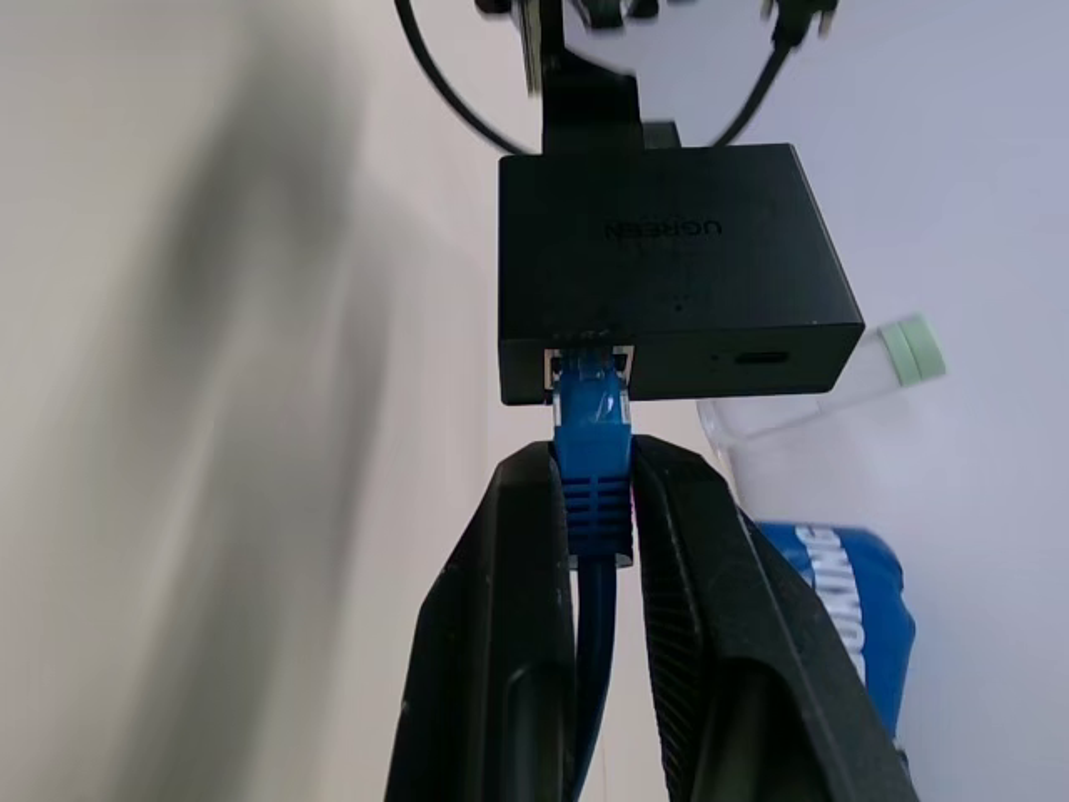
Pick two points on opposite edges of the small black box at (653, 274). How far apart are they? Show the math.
Physical size ~ 6.0 cm
Endpoints: (500, 282), (840, 266)
Size in pixels = sqrt((840 - 500)**2 + (282 - 266)**2) = 340 px
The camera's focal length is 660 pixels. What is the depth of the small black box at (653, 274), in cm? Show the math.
Depth = focal length * physical size / size in pixels = 660 * 6.0 / 340 = 11.6 cm
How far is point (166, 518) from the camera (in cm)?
14.1
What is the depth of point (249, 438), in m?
0.17
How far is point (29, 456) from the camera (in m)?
0.12
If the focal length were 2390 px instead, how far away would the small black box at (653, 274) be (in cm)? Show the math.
Depth = focal length * physical size / size in pixels = 2390 * 6.0 / 340 = 42.2 cm
